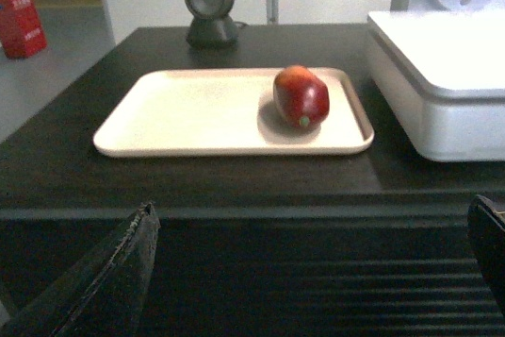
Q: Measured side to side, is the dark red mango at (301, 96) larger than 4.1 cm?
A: Yes
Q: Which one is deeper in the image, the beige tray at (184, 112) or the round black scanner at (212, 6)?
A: The round black scanner
